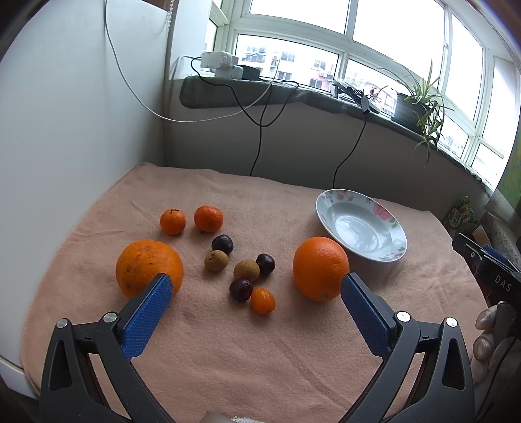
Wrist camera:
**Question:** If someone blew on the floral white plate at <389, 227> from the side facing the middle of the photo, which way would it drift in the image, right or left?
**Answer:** right

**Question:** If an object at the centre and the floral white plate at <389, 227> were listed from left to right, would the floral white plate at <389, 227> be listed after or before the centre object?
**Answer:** after

